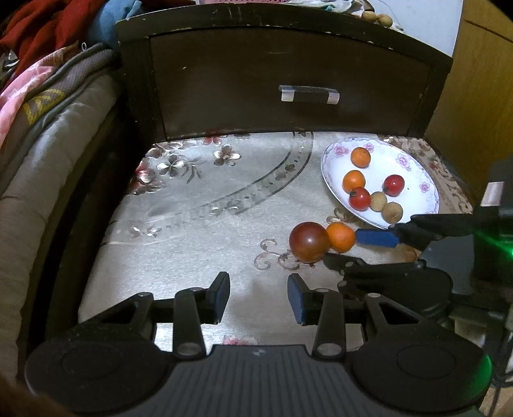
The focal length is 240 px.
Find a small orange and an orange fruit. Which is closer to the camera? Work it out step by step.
Small orange: at (360, 157), depth ~ 32.1 cm
Orange fruit: at (342, 236), depth ~ 23.9 cm
Comparison: 23.9 < 32.1
Closer: orange fruit
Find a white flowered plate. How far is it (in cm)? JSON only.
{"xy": [419, 196], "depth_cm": 29.3}
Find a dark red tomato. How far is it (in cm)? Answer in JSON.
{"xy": [358, 197], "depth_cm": 27.0}
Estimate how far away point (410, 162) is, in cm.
31.6
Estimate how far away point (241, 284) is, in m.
0.23
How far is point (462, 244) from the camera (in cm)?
13.0
